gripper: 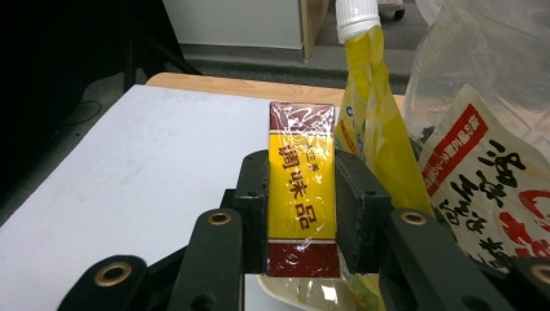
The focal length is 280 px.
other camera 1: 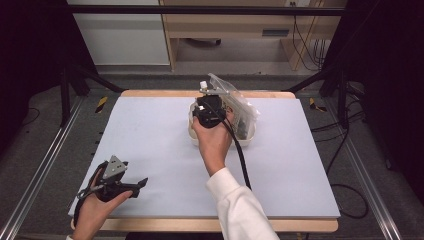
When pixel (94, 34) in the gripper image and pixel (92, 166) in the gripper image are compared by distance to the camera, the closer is pixel (92, 166) in the gripper image.
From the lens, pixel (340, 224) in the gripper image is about 9.1 cm away.
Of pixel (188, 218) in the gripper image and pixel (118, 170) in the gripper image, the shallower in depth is pixel (188, 218) in the gripper image.
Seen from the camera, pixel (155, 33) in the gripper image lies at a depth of 130.4 cm.
